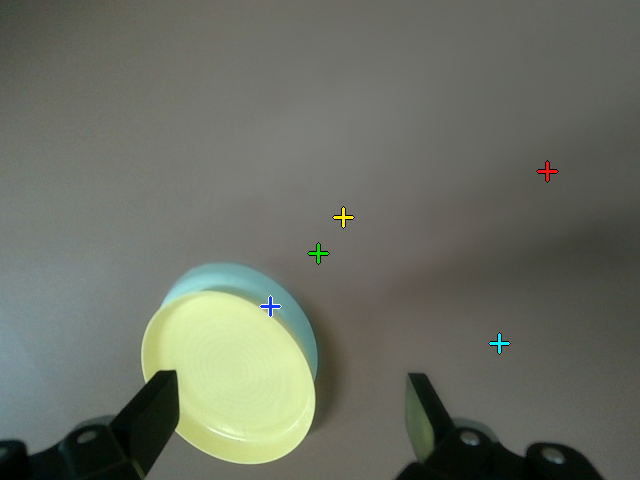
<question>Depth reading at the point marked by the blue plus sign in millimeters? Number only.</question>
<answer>349</answer>
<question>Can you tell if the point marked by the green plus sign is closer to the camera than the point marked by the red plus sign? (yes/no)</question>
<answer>no</answer>
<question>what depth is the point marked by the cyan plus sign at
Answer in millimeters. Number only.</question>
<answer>329</answer>
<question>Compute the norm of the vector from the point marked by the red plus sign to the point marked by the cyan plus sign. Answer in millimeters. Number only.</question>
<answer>147</answer>
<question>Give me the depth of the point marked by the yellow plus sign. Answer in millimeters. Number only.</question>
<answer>344</answer>
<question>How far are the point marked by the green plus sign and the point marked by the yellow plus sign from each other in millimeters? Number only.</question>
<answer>42</answer>
